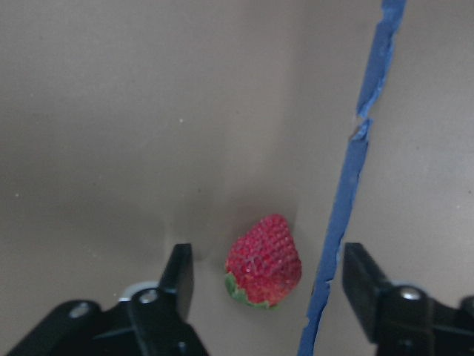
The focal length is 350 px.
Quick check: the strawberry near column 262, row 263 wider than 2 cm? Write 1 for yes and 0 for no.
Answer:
1
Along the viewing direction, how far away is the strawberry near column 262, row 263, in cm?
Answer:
13.8 cm
